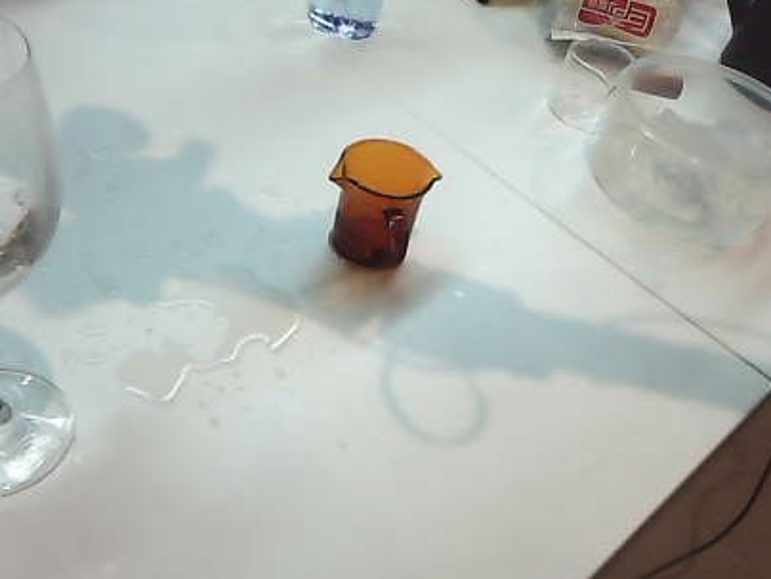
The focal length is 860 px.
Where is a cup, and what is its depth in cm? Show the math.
Pixel: (382, 178)
Opposite edges: (347, 259), (399, 144)
Apparent span = √((399 − 347)² + (259 − 144)²) = 126 px
Physical span ≈ 7.9 cm
Depth = focal length × physical span ÷ apparent span = 860 × 7.9 ÷ 126 = 53.9 cm
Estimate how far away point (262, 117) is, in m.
0.64
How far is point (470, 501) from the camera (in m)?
0.44
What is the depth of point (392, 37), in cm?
76.6
